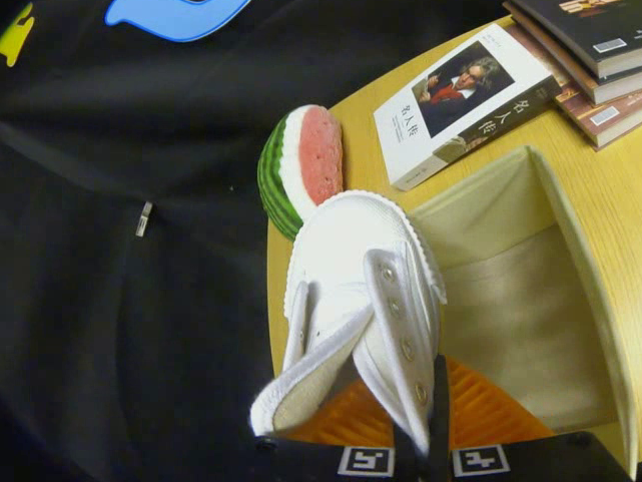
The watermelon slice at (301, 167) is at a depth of 18.7 inches.
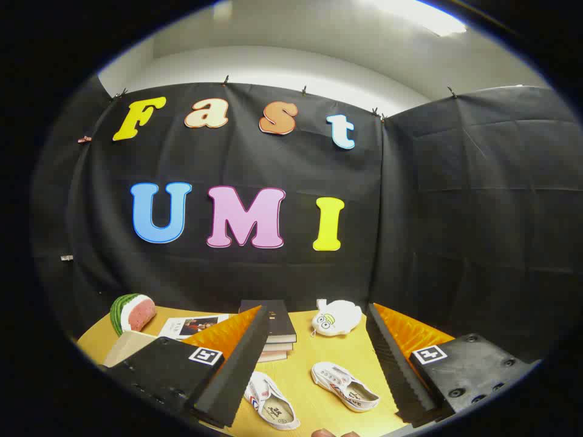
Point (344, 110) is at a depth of 43.7 inches.
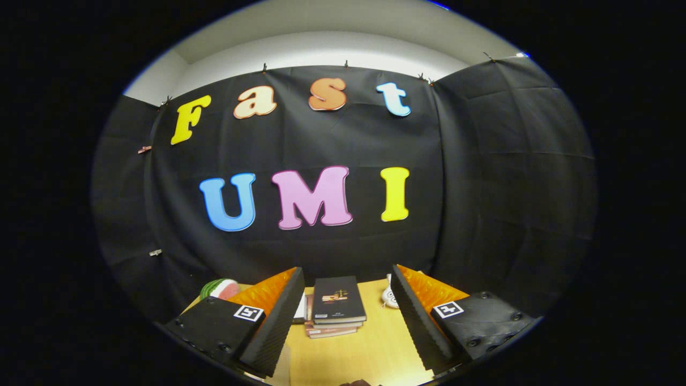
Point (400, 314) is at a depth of 19.4 inches.
